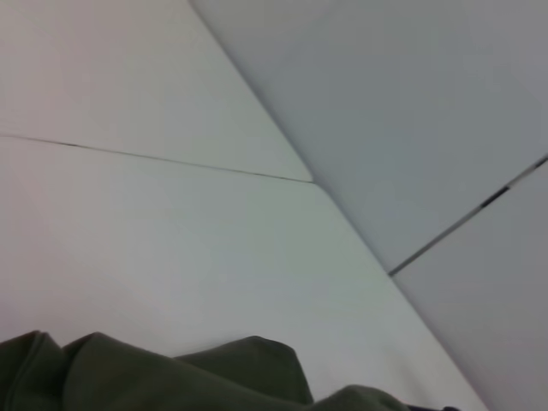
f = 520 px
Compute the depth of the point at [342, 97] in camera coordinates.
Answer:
Estimated at 80.5cm.
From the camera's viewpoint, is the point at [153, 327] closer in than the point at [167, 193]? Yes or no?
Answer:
yes
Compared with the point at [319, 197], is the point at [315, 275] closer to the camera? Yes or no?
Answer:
yes
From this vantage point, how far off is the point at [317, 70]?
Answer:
The point at [317, 70] sits about 82.9cm away.
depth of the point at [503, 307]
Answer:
Maybe 68.6cm.
